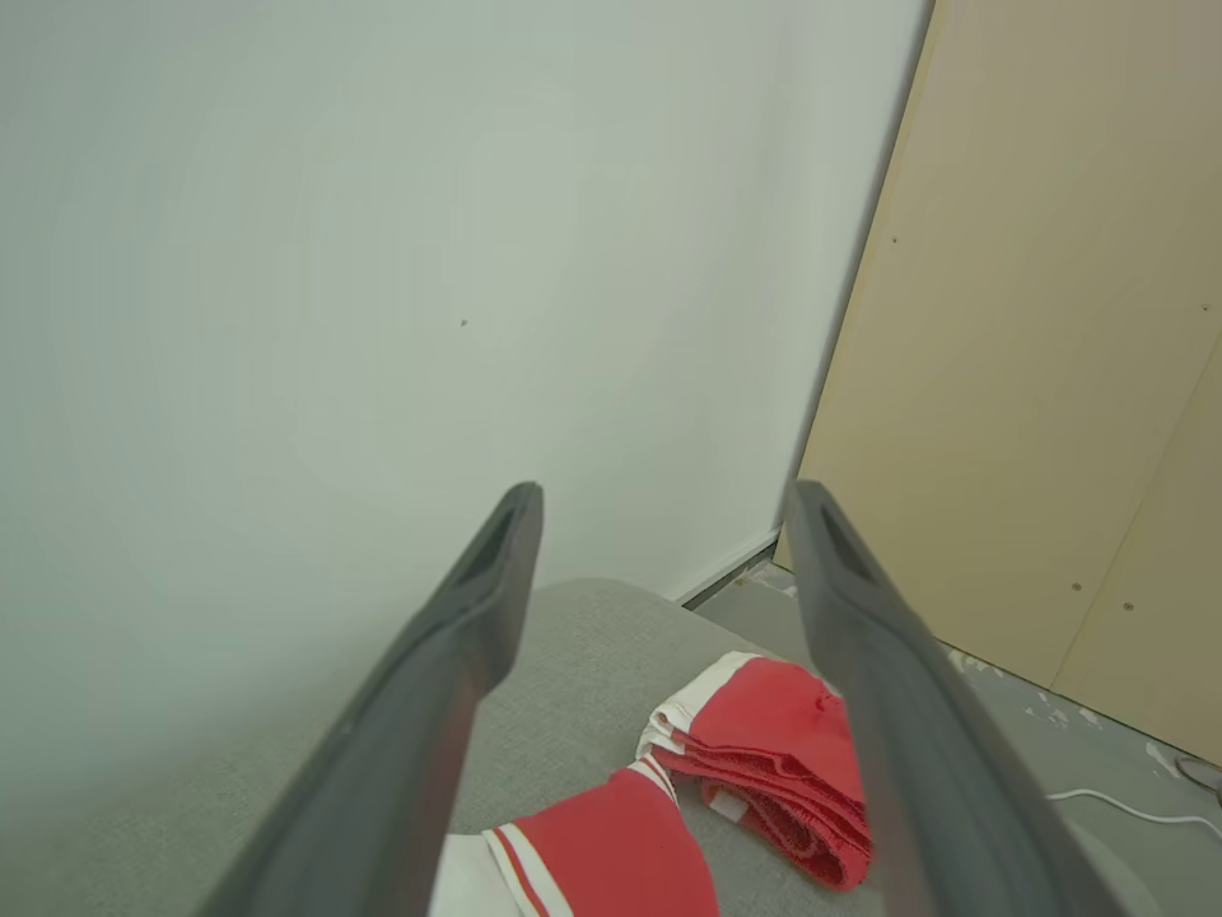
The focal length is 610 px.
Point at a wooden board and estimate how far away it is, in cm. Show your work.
Position in the image: (1105, 119)
Edge pixels: (877, 214), (1209, 347)
Size in pixels = √((1209 - 877)² + (347 - 214)²) = 358 px
True size ≈ 56.0 cm
Distance from the camera = focal length · true size / size in pixels = 610 · 56.0 / 358 = 95.4 cm
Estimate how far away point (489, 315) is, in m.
0.533
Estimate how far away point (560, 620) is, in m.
0.498
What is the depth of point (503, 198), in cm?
50.4
